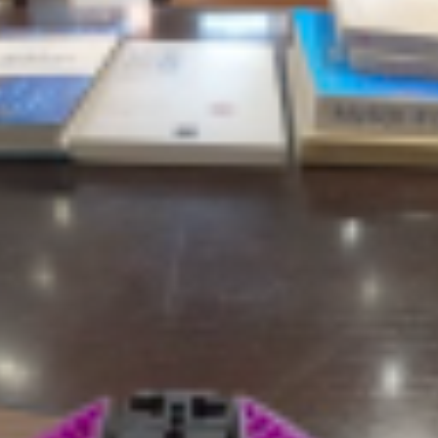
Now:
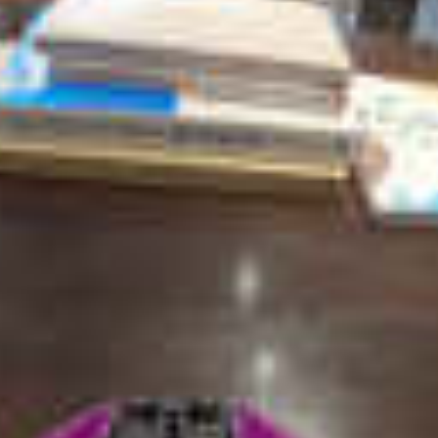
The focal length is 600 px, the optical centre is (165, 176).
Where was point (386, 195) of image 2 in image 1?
out of view
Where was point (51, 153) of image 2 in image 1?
[375, 142]
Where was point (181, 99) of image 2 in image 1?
out of view
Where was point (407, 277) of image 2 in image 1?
out of view
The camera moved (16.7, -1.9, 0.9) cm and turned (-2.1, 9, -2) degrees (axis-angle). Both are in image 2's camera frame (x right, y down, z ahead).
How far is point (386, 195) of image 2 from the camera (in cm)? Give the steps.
In image 1: out of view, so can't triangulate
Depth by eye ~ 42.6 cm
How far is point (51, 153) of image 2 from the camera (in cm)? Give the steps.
In image 1: (375, 142)
Lens distortion: too large to triangulate
Depth by eye ~ 41.9 cm
